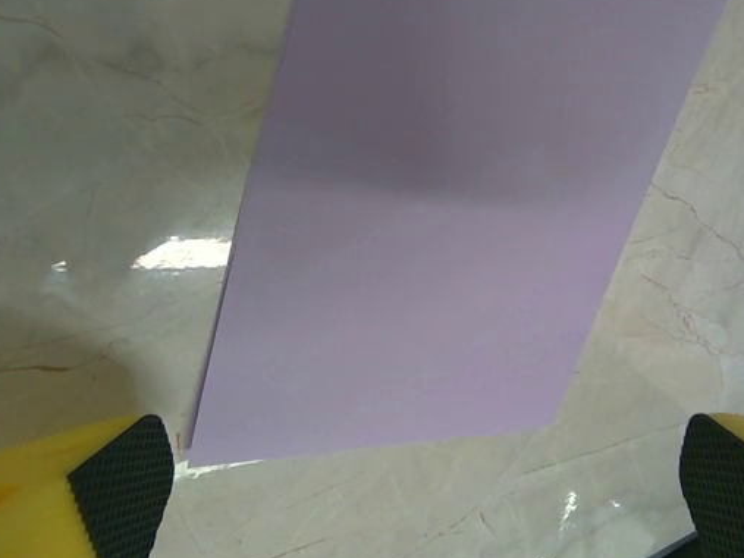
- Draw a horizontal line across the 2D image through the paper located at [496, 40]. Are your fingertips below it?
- Yes.
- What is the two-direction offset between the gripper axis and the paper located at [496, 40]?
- The in-plane displacement from the gripper axis to the paper located at [496, 40] amounts to 1.3 cm to the right and 5.7 cm up.
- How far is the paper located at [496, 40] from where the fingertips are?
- The fingertips are 7.1 cm from the paper located at [496, 40].
